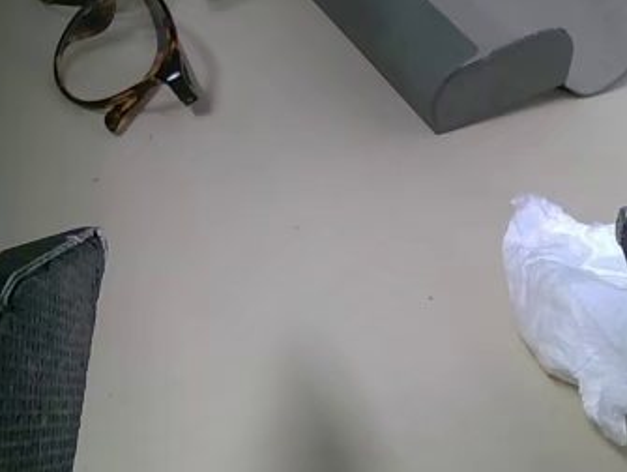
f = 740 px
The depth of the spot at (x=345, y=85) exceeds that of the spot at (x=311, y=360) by 85 mm.
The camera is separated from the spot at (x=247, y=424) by 175 mm.
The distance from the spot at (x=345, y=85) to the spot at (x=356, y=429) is 140 mm.
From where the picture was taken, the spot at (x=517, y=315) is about 199 mm away.
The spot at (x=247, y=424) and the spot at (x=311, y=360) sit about 24 mm from each other.
